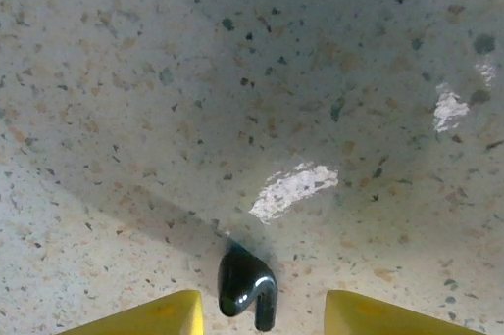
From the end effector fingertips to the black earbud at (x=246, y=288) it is 0.7 centimetres.
